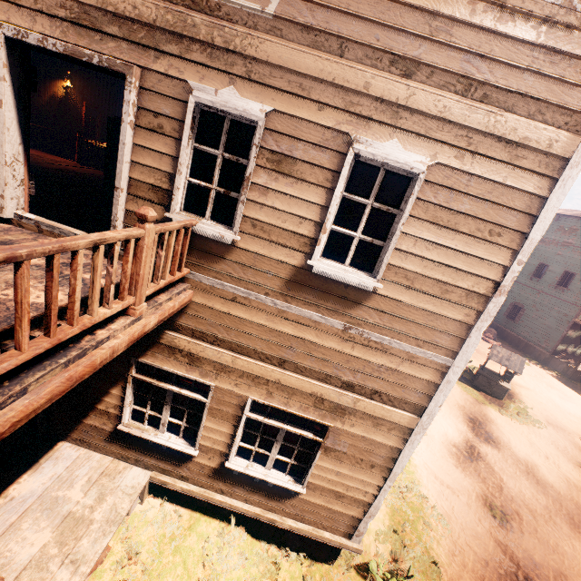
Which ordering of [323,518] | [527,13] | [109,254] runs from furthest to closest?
[323,518], [527,13], [109,254]

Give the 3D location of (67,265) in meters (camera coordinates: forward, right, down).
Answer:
(3.62, -2.77, -0.31)

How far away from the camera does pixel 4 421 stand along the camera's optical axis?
5.72 ft

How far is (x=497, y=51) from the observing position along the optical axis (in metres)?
3.03

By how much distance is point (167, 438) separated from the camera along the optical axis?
16.9ft

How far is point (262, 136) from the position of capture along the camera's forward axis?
11.6 feet

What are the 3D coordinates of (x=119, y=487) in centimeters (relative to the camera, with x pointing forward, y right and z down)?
(505, -297, 343)

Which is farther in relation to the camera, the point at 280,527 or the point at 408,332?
the point at 280,527

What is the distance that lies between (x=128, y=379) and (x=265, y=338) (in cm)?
249

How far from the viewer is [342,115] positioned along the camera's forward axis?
11.1ft

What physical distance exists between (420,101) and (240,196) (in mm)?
2353

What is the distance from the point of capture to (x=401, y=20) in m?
3.04

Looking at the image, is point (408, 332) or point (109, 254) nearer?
point (109, 254)

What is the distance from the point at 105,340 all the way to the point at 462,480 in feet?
35.8

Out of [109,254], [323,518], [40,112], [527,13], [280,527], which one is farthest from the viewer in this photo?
[40,112]

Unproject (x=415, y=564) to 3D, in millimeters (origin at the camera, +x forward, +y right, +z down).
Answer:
(6262, 2691, 5900)

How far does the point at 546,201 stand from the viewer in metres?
3.36

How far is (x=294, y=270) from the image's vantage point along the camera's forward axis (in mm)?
3984

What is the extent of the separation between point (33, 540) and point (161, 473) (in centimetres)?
181

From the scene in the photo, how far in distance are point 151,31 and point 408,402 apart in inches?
231

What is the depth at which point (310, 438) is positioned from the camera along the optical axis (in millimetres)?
4738

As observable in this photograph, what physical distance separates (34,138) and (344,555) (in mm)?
16537

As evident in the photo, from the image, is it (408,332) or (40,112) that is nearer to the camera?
(408,332)
